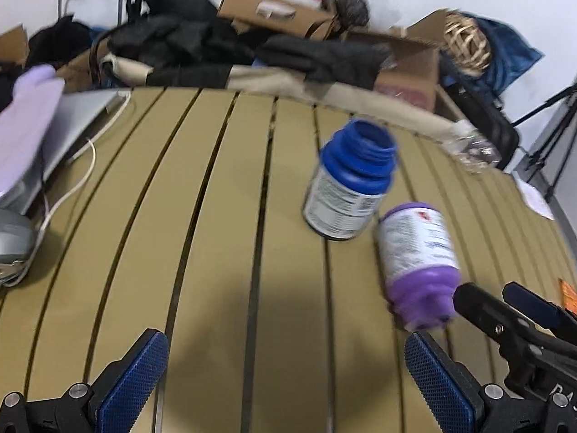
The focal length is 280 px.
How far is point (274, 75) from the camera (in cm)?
37.0
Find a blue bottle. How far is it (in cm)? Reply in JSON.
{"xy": [351, 178], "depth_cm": 19.3}
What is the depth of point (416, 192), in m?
0.315
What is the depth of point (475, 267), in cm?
27.3
